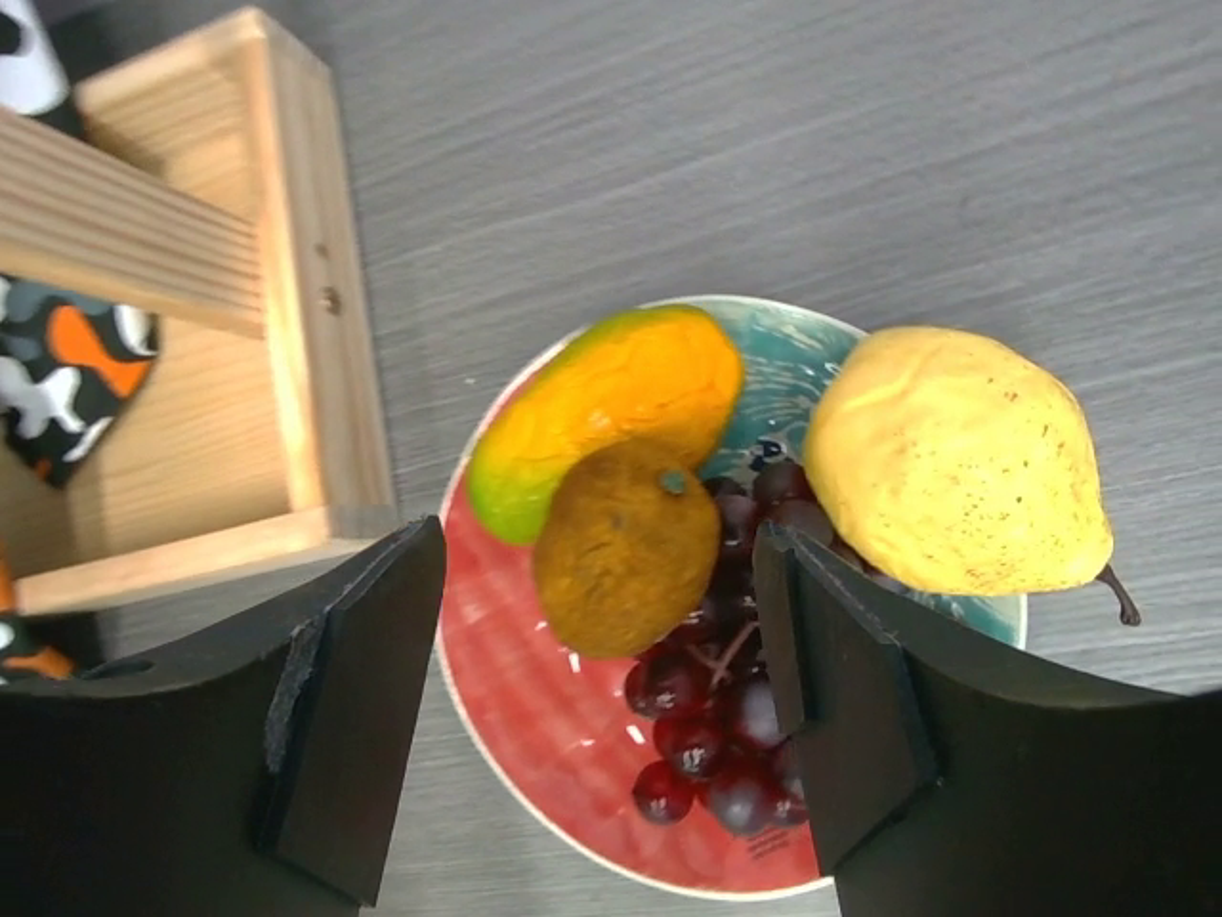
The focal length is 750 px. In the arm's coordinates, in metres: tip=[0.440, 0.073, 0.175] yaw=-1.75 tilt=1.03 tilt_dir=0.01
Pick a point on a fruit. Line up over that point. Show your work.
Fruit: at (652, 373)
Where the gripper would land: (662, 549)
Error right in the picture ≈ -0.010 m
Error up in the picture ≈ 0.054 m
Picture right, in the arm's axes = (cos(yaw), sin(yaw)) = (cos(-1.75), sin(-1.75)) = (-0.178, -0.984)
Picture up, in the arm's axes = (-sin(yaw), cos(yaw)) = (0.984, -0.178)
Move = error right × picture right + error up × picture up = -0.010 × (-0.178, -0.984) + 0.054 × (0.984, -0.178) = (0.055, 0.000) m
Goal = tip + move = (0.440, 0.073) + (0.055, 0.000) = (0.495, 0.073) m
Distance to move = √(0.055² + 0.000²) = 0.055 m
Lined up before the move (within 0.02 m)? 0.055 ≥ 0.02, so no
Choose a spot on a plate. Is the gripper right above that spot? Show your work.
Plate: at (548, 721)
Where the gripper would land: (662, 549)
Error right in the picture ≈ -0.067 m
Error up in the picture ≈ -0.066 m
Picture right, in the arm's axes = (cos(yaw), sin(yaw)) = (cos(-1.75), sin(-1.75)) = (-0.178, -0.984)
Picture up, in the arm's axes = (-sin(yaw), cos(yaw)) = (0.984, -0.178)
Move = error right × picture right + error up × picture up = -0.067 × (-0.178, -0.984) + (-0.066) × (0.984, -0.178) = (-0.053, 0.078) m
Goal = tip + move = (0.440, 0.073) + (-0.053, 0.078) = (0.387, 0.151) m
Distance to move = √((-0.053)² + 0.078²) = 0.094 m
Lined up (within 0.02 m)? 0.094 ≥ 0.02, so no
